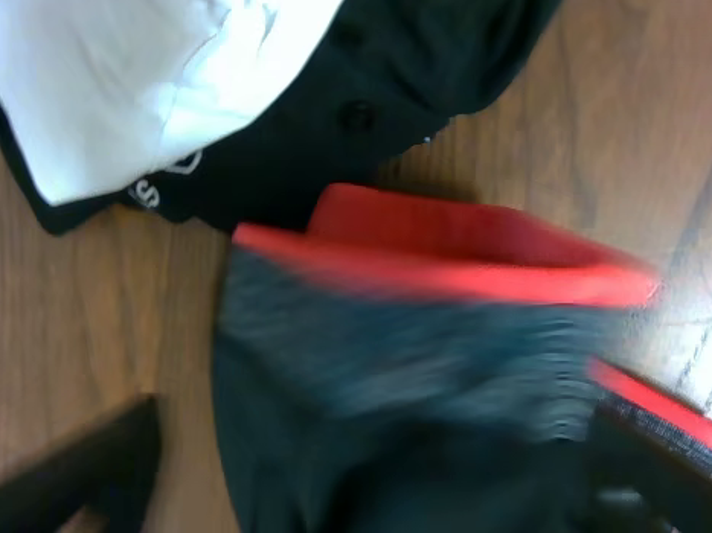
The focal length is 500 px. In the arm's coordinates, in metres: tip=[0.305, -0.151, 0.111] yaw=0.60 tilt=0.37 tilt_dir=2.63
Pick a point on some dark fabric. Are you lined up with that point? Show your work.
Dark fabric: pixel (424, 51)
Where the gripper would land: (421, 309)
Error right in the image ≈ 0.004 m
Error up in the image ≈ 0.092 m
Image right, in the arm's axes = (cos(yaw), sin(yaw)) = (cos(0.60), sin(0.60)) = (0.825, 0.565)
Image up, in the arm's axes = (-sin(yaw), cos(yaw)) = (-0.565, 0.825)
Move = error right × image right + error up × image up = 0.004 × (0.825, 0.565) + 0.092 × (-0.565, 0.825) = (-0.049, 0.078) m
Target = tip + move = (0.305, -0.151) + (-0.049, 0.078) = (0.256, -0.073) m
Length of the move = √((-0.049)² + 0.078²) = 0.092 m
Lined up (within 0.02 m)? 0.092 ≥ 0.02, so no
